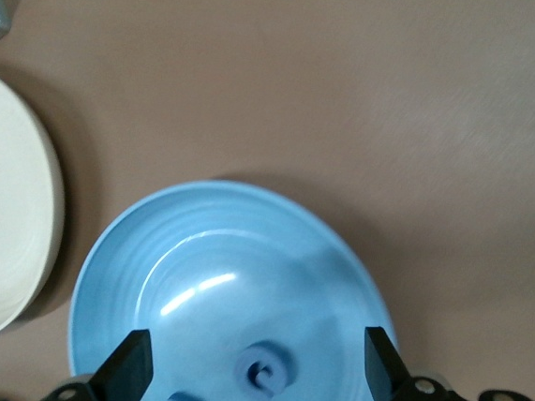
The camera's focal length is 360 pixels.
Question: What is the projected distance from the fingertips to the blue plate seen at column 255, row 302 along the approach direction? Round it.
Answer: 2 inches.

